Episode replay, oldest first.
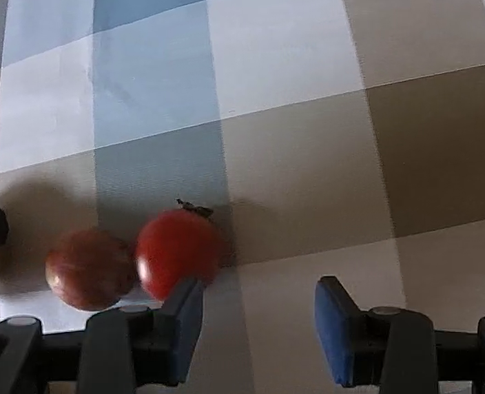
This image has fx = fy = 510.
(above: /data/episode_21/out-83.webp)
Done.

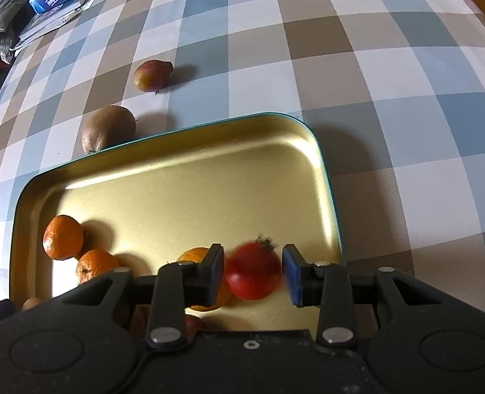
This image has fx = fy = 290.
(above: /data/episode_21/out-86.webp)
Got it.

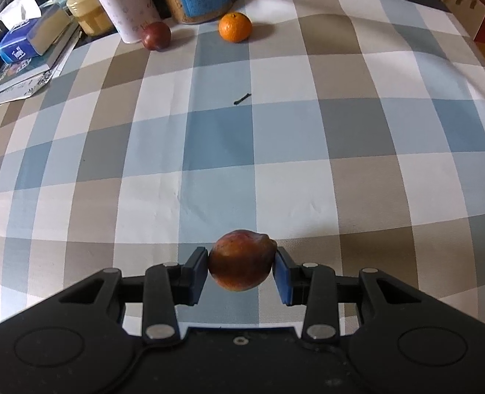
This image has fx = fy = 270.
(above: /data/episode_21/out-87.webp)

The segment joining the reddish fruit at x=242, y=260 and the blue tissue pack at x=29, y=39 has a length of 51.1 centimetres.
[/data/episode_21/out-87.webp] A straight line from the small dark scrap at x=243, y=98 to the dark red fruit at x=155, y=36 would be 15.0 centimetres long.
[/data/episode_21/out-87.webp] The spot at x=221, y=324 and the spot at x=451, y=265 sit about 19.7 centimetres from each other.
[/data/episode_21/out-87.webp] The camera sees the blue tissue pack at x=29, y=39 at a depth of 30.9 centimetres.
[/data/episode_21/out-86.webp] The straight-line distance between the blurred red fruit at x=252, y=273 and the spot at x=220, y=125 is 12.1 centimetres.
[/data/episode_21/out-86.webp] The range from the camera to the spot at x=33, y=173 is 31.7 centimetres.
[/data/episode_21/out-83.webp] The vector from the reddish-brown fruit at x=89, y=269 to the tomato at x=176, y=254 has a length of 3.7 centimetres.
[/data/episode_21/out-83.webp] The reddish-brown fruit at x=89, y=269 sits 19.7 centimetres from the camera.
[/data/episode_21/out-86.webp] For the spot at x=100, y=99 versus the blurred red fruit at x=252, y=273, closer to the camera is the blurred red fruit at x=252, y=273.
